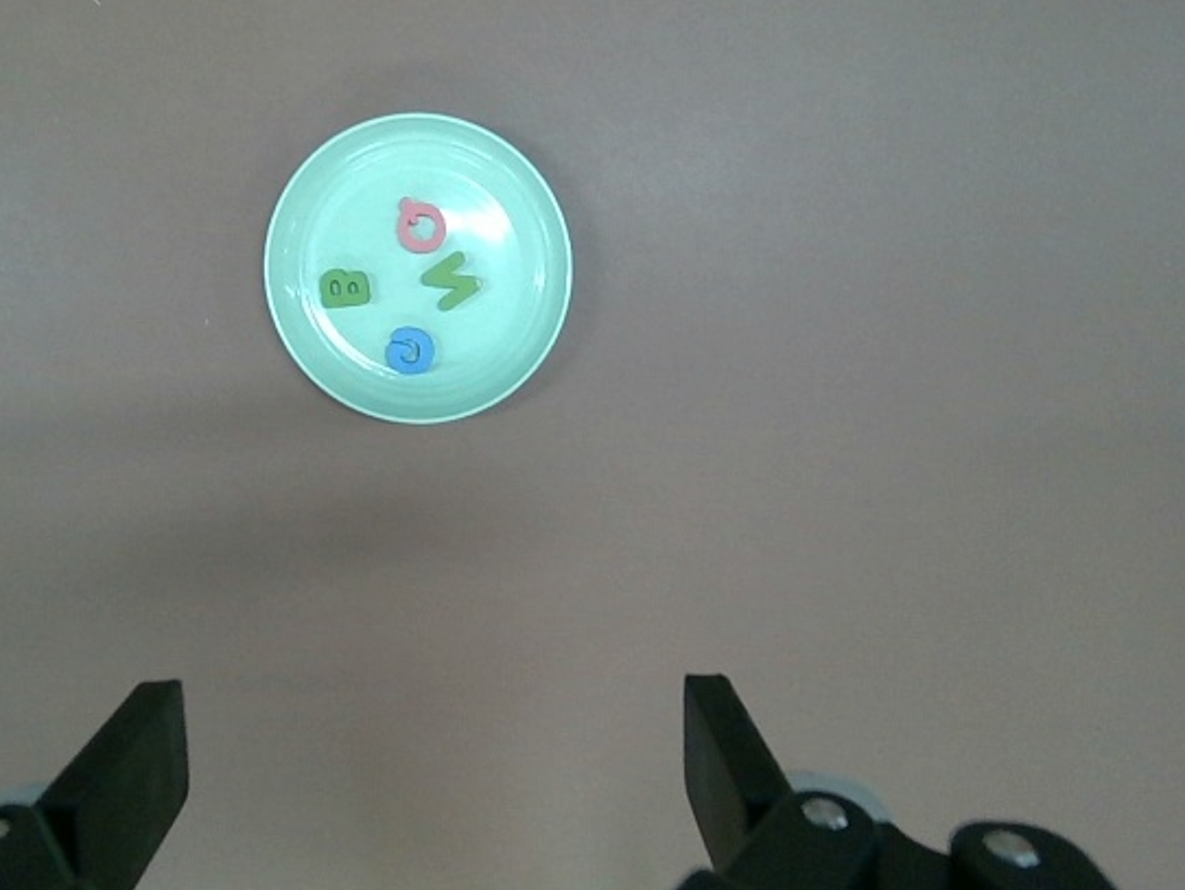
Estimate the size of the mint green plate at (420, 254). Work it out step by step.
True span ~ 19.9 cm
Edge pixels: (308, 159), (526, 377)
Span in pixels = sqrt((526 - 308)**2 + (377 - 159)**2) = 308 px
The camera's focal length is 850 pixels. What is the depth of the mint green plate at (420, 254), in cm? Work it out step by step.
Depth = focal length * true span / span in pixels = 850 * 19.9 / 308 = 54.9 cm
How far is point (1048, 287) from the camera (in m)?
0.568
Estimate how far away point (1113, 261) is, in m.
0.566
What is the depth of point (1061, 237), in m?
0.564
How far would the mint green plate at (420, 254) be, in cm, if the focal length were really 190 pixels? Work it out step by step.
Depth = focal length * true span / span in pixels = 190 * 19.9 / 308 = 12.3 cm
